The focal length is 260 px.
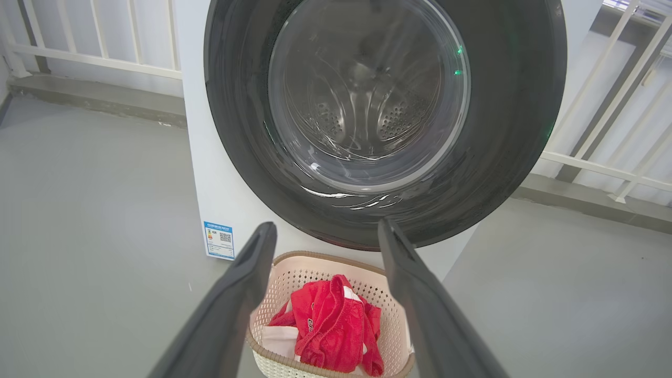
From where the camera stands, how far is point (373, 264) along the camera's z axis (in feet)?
1.976

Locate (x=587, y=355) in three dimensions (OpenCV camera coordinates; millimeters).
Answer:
(710, 437, 670)

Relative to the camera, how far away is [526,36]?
30.8cm

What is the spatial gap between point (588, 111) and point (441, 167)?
1303 millimetres

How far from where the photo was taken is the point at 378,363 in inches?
19.74

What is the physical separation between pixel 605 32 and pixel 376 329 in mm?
1564

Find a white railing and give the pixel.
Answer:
(94, 58)

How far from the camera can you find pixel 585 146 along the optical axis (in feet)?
3.992

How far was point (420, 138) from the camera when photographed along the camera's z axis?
1.493 ft

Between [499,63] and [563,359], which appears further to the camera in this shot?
[563,359]

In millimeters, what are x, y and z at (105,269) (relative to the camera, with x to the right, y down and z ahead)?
(-527, 157, 555)

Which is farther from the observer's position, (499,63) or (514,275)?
(514,275)

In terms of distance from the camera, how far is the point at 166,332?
1.585ft

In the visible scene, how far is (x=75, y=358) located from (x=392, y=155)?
67.3 cm

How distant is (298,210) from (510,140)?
0.379 m

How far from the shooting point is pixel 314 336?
0.458m

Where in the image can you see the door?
(504, 132)

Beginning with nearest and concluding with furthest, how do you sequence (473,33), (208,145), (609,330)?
(473,33)
(208,145)
(609,330)

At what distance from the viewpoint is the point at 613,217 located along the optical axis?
4.292 feet
